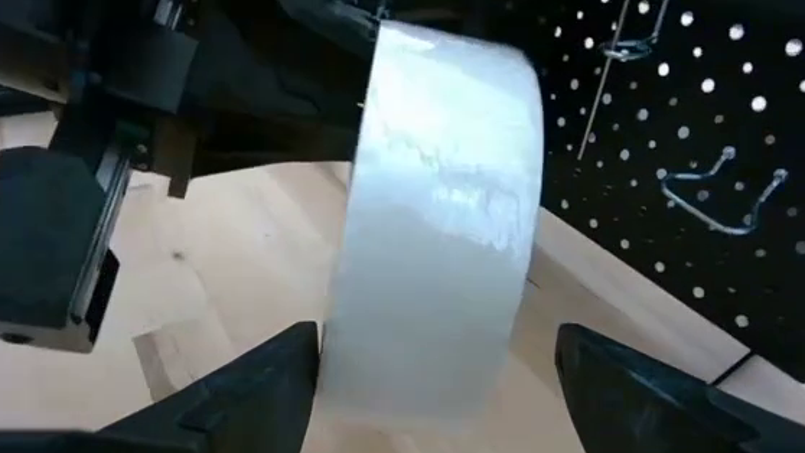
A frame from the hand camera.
How much must you move, and which ways, to put your fingers on the silver hook seen at (685, 176)? Round it.
6 in right, 0 in up, 6 in forward
quick one: wrist camera frame, up or down for the fingers to point at the tape roll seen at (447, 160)
up
